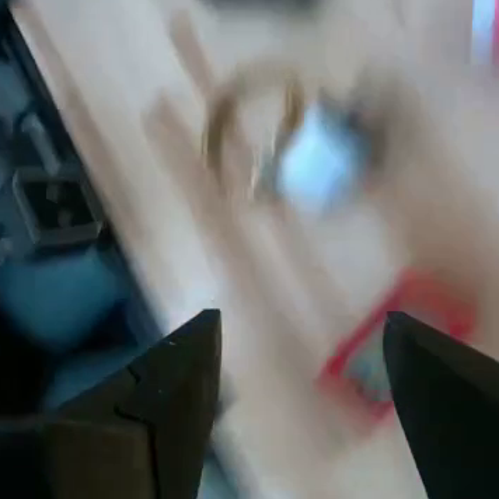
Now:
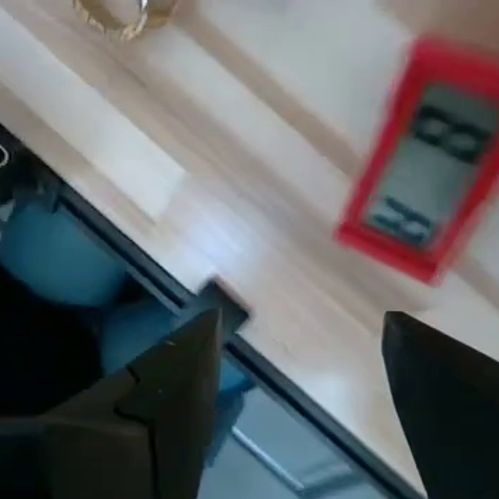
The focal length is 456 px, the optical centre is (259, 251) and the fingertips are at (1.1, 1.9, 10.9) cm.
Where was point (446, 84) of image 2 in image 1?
[415, 298]
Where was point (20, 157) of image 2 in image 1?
[106, 226]
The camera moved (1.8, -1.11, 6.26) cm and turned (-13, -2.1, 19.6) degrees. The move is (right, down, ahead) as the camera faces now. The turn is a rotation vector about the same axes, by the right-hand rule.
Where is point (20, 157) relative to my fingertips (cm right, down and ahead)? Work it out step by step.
Match in image 1: (106, 226)
Lens distortion: small
Without the rotation = (106, 226) rotated by (13, 2.1, -19.6) degrees = (103, 174)
Parallax in x = 103 - 20 = 83 px
Pixels from centre = 103 - 259 = -156 px
Depth = (focal length * move right - pixels from centre * move ahead) / parallax = (456 * 1.8 - (-156) * 6.26) / 83 = (820.8 - (-976.56)) / 83 = 1797.36 / 83 = 21.7 cm
Right of the camera = (x - centre x) * depth / focal length = (20 - 259) * 21.7 / 456 = -11.4 cm
Down from the camera = (y - centre y) * depth / focal length = (157 - 251) * 21.7 / 456 = -4.5 cm
From the fingertips = (right, down, depth) - fingertips = (-11.4, -4.5, 21.7) - (1.1, 1.9, 10.9) = (-12.5, -6.4, 10.8) cm
Is that point where the fingertips would close? no
